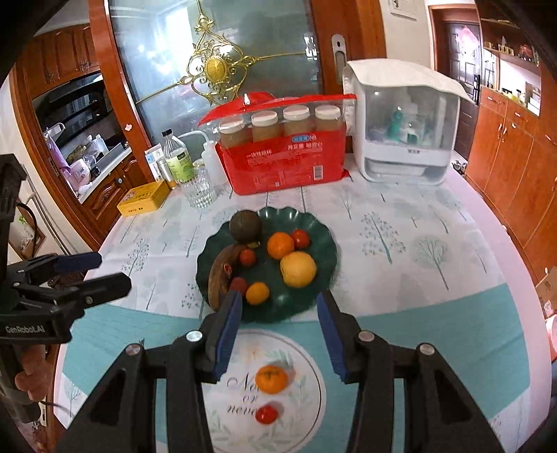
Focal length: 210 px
Distance from camera: which is greater, the point at (147, 147) or the point at (369, 303)? Use a full sentence. Answer: Comparing the point at (147, 147) with the point at (369, 303), the object at greater depth is the point at (147, 147).
Which of the point at (309, 87) or the point at (351, 266) is the shorter distance from the camera? Use a full sentence. Answer: Between the point at (351, 266) and the point at (309, 87), the nearer to the camera turns out to be the point at (351, 266).
How far away does the point at (113, 184) sit from the point where this was shot? Use a full sentence. Answer: The point at (113, 184) appears at a camera distance of 121.3 cm.
Give me the range from the camera to the point at (341, 393). Tell me briefly. Answer: The depth of the point at (341, 393) is 21.1 cm.
Find the depth of the point at (406, 79). Use a full sentence. Answer: The point at (406, 79) appears at a camera distance of 27.7 cm.
